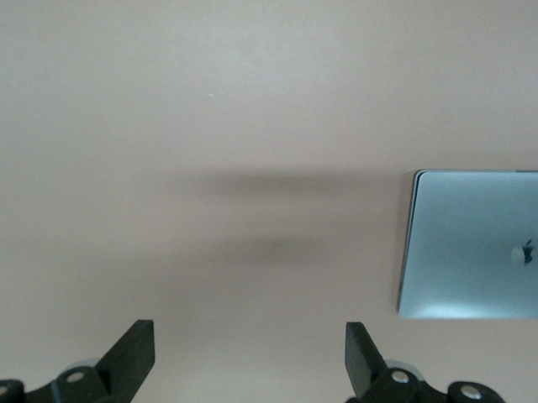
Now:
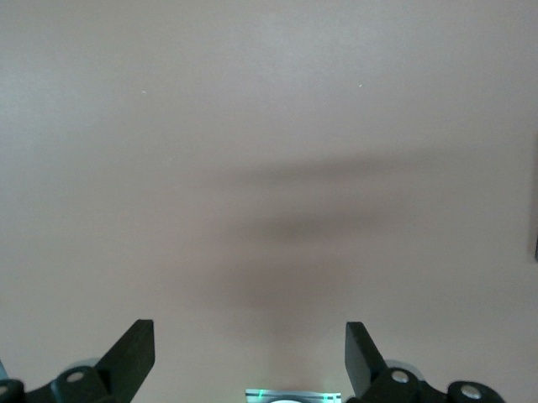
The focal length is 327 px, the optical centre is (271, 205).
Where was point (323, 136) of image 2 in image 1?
[164, 151]
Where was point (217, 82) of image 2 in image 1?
[25, 64]
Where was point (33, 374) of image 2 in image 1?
out of view
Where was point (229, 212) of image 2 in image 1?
[44, 235]
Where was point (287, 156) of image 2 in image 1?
[120, 171]
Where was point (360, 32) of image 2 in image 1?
[211, 30]
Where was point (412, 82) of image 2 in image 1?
[270, 100]
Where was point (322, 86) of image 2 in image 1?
[164, 89]
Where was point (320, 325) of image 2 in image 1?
[162, 378]
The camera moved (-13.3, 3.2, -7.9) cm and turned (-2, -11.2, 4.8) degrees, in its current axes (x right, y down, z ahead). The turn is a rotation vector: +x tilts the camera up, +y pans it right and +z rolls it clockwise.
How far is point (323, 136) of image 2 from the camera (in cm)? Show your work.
Match in image 1: (164, 151)
Lens distortion: small
Corrected for the turn = (164, 151) rotated by (2, 11.2, -4.8) degrees = (226, 148)
Disparity in x = 226 - 323 = -97 px
Pixels from centre = 226 - 271 = -45 px
Depth = (focal length * move right - pixels from centre * move ahead) / disparity = (327 * (-13.3) - (-45) * (-7.9)) / (-97) = (-4349.1 - 355.5) / (-97) = -4704.6 / (-97) = 48.5 cm
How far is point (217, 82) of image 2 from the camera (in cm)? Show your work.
Match in image 1: (25, 64)
Lens distortion: small
Corrected for the turn = (25, 64) rotated by (2, 11.2, -4.8) degrees = (101, 84)
Disparity in x = 101 - 217 = -116 px
Pixels from centre = 101 - 271 = -170 px
Depth = (focal length * move right - pixels from centre * move ahead) / disparity = (327 * (-13.3) - (-170) * (-7.9)) / (-116) = (-4349.1 - 1343) / (-116) = -5692.1 / (-116) = 49.1 cm
